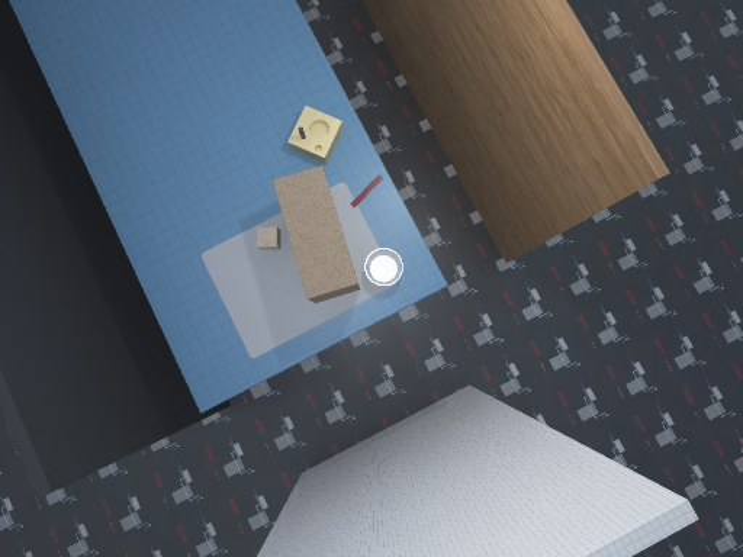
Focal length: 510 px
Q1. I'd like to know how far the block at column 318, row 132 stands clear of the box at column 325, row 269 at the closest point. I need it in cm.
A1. 4.7 cm

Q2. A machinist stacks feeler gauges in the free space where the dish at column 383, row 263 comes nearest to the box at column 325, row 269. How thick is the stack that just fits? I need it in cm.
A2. 2.1 cm

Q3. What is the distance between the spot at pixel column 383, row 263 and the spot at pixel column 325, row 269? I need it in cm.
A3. 16.8 cm

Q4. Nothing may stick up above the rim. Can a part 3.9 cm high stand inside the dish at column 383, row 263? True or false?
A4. false

